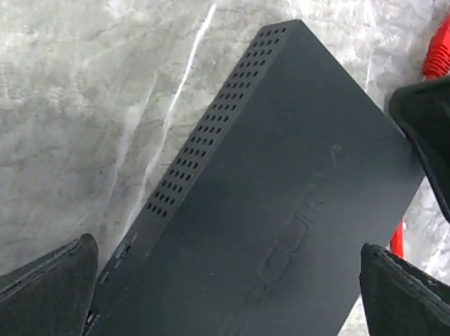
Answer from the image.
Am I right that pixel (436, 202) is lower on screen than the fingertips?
No.
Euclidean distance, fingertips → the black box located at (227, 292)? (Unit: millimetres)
32 millimeters.
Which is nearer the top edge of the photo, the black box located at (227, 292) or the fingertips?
The fingertips.
